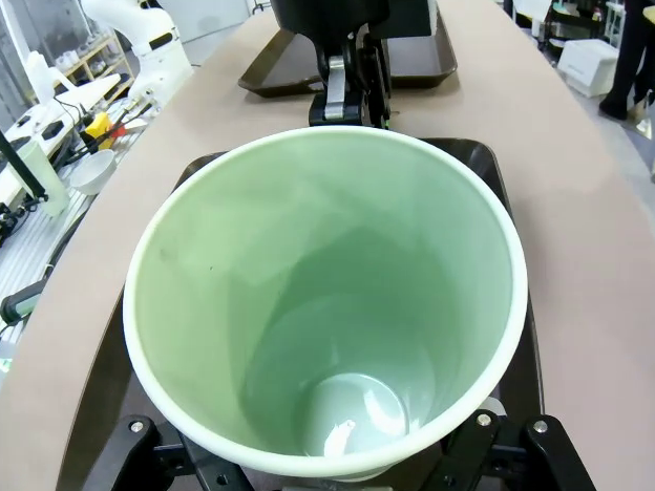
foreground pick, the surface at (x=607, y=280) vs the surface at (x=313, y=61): The surface at (x=607, y=280)
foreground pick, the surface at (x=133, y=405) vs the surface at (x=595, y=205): The surface at (x=133, y=405)
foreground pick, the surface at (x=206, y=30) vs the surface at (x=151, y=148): The surface at (x=151, y=148)
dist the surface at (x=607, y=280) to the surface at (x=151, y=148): 516 mm
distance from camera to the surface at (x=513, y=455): 83 mm
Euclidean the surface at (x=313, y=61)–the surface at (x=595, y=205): 433 mm
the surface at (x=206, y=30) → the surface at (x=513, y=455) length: 4650 mm
